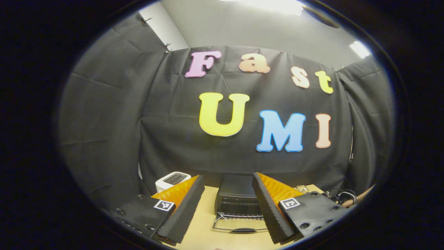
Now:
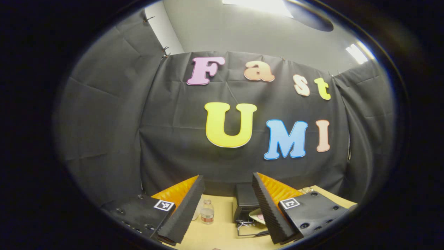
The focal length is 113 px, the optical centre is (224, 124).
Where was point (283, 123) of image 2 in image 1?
[278, 114]
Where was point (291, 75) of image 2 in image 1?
[289, 67]
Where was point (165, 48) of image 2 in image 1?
[166, 45]
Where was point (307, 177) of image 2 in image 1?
[304, 174]
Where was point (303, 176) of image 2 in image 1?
[300, 173]
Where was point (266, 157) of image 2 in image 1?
[258, 148]
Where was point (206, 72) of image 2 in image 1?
[203, 65]
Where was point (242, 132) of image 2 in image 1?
[233, 121]
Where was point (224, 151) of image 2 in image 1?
[216, 140]
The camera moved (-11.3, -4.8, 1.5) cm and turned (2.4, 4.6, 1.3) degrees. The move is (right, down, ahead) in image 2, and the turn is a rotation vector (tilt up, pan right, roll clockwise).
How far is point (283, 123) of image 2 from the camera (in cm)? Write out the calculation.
Match in image 1: (278, 114)
Lens distortion: too large to triangulate
Depth by eye ≈ 75.1 cm
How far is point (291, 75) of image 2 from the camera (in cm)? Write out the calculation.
Match in image 1: (289, 67)
Lens distortion: too large to triangulate
Depth by eye ≈ 81.1 cm
